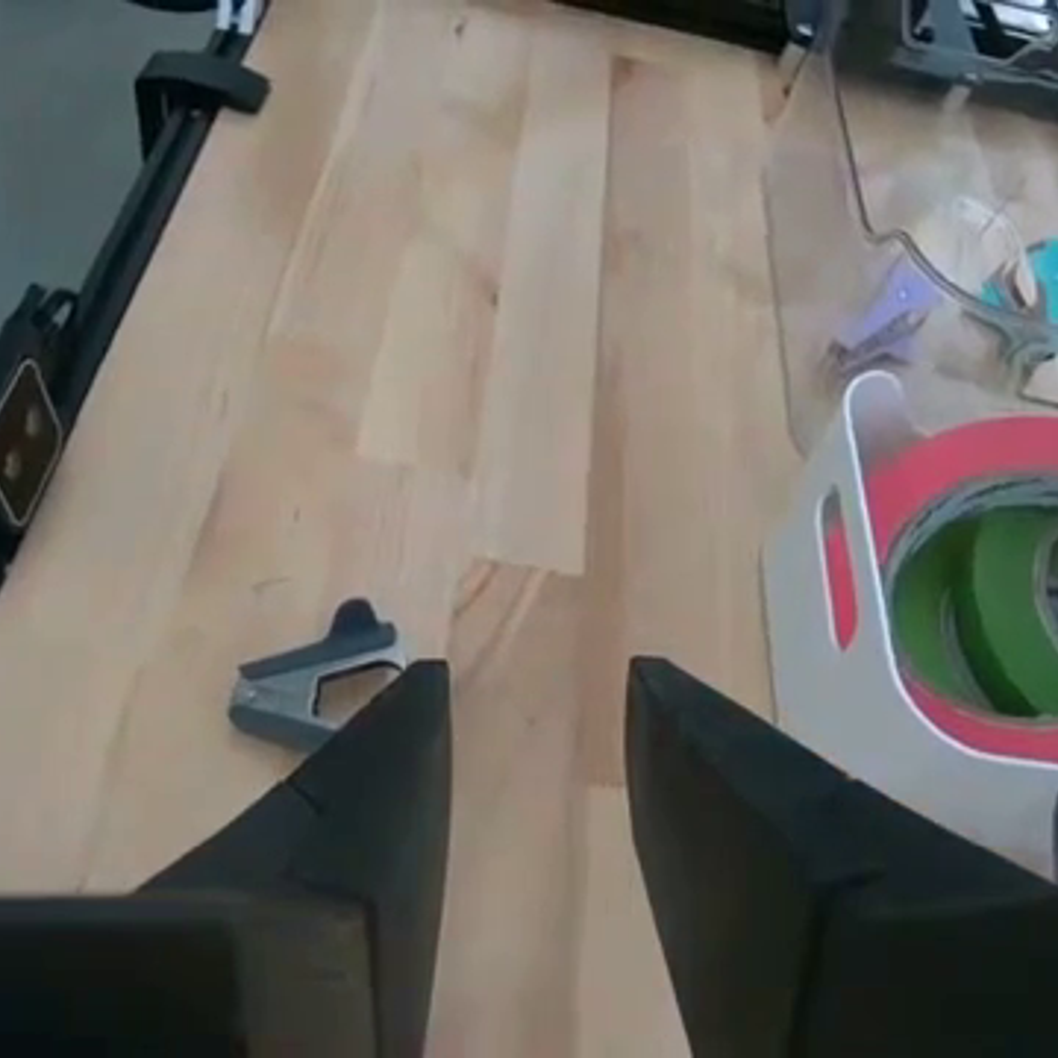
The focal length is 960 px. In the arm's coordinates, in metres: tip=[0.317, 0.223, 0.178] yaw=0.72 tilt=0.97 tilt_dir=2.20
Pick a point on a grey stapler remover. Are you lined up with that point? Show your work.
Grey stapler remover: at (312, 674)
Where the gripper would land, going straight down: (399, 992)
Gap right in the image ≈ -0.033 m
Gap up in the image ≈ 0.087 m
Image right, in the arm's axes = (cos(yaw), sin(yaw)) = (cos(0.72), sin(0.72)) = (0.752, 0.659)
Image up, in the arm's axes = (-sin(yaw), cos(yaw)) = (-0.659, 0.752)
Move = gap right × image right + gap up × image up = -0.033 × (0.752, 0.659) + 0.087 × (-0.659, 0.752) = (-0.082, 0.044) m
Target = tip + move = (0.317, 0.223) + (-0.082, 0.044) = (0.235, 0.267) m
Distance to move = √((-0.082)² + 0.044²) = 0.093 m
Lined up (within 0.02 m)? 0.093 ≥ 0.02, so no
